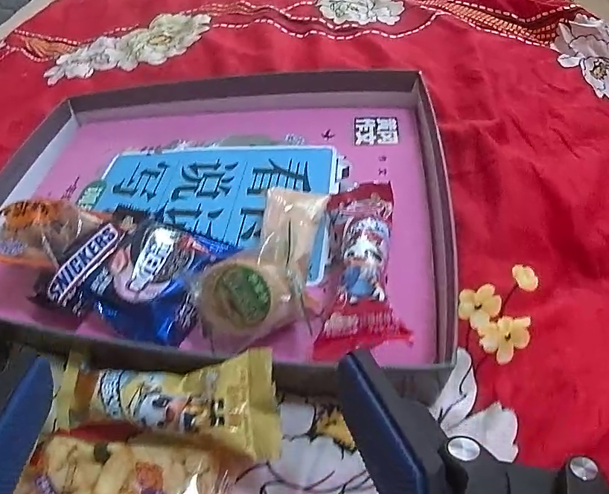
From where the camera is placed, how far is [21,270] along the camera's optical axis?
0.253 m

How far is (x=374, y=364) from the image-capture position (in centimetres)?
11.1

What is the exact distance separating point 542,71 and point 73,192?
0.395 m

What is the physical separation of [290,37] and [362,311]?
0.320 m

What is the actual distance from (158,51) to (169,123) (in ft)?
0.484

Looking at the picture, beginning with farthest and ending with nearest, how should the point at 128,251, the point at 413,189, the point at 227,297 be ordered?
the point at 413,189 → the point at 128,251 → the point at 227,297

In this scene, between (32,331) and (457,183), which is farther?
(457,183)

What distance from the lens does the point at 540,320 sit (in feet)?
0.672

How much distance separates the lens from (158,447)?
0.159m

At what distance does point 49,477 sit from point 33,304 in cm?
12.2

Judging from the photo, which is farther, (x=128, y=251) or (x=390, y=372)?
(x=128, y=251)

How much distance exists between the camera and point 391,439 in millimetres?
89

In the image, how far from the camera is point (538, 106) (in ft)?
1.009

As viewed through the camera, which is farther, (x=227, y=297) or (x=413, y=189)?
(x=413, y=189)

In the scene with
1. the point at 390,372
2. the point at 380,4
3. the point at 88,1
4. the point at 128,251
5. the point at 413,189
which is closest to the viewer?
the point at 390,372

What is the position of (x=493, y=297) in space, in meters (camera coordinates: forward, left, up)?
(0.216, -0.096, -0.025)

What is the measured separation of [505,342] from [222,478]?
0.138 metres

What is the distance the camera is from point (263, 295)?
0.186 meters

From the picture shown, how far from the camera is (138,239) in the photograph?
0.221 m

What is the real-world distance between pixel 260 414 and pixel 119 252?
0.384ft

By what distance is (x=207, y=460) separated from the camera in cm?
15.6

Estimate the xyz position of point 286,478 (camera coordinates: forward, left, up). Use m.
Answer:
(0.168, 0.003, -0.093)

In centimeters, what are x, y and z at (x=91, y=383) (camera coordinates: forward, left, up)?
(17.7, 9.0, -6.1)
